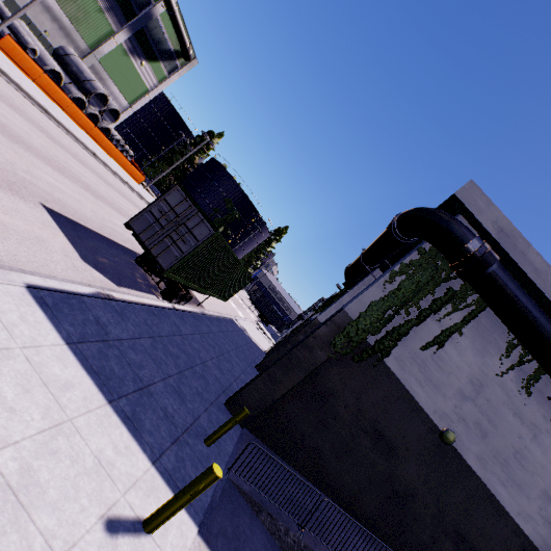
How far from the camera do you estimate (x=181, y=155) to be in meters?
61.5

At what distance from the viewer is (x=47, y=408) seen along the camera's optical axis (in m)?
4.30

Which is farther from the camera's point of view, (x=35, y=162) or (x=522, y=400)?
(x=35, y=162)

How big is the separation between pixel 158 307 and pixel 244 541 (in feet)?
25.5

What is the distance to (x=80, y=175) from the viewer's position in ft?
56.9

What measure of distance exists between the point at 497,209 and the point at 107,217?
1581 centimetres

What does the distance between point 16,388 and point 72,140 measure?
23.2 meters

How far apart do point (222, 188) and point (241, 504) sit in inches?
2244

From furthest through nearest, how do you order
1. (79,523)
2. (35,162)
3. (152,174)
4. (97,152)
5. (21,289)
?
1. (152,174)
2. (97,152)
3. (35,162)
4. (21,289)
5. (79,523)

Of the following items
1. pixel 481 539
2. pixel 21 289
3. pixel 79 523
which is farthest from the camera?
pixel 481 539

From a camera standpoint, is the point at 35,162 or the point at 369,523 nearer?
the point at 369,523

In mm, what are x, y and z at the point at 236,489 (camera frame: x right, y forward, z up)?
(-876, 7203, -4830)

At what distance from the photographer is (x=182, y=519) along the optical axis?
16.2 ft

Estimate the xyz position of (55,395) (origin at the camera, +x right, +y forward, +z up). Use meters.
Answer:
(-3.07, 4.58, -1.69)

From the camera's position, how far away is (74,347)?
5.77 metres

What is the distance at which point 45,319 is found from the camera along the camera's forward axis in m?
5.64

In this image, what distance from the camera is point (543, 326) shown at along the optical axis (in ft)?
30.5

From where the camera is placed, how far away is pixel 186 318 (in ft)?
46.4

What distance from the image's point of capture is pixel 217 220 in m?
59.6

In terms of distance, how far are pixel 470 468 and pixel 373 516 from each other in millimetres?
3476

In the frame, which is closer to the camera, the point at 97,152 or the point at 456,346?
the point at 456,346

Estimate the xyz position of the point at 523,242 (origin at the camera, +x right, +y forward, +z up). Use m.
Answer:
(7.73, 10.37, 0.98)

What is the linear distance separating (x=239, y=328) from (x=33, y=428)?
77.5 ft
